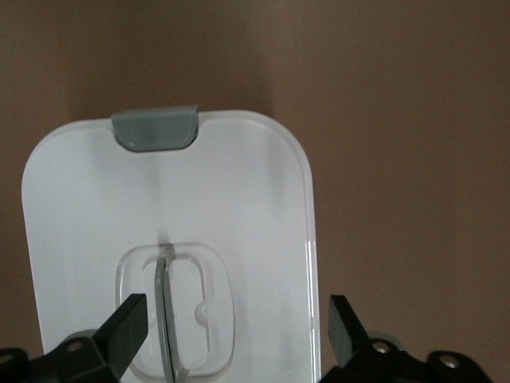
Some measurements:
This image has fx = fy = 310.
Q1. In image space from the wrist cam, does the gripper go up or down toward the grey clip at (154, 129)?
A1. up

Q2. Which way must you shift to be aligned with the recessed handle at (169, 316): left or right?
A2. left

Q3. Along the approach direction, how far is the recessed handle at (169, 316) past the fingertips?
A3. about 0.085 metres

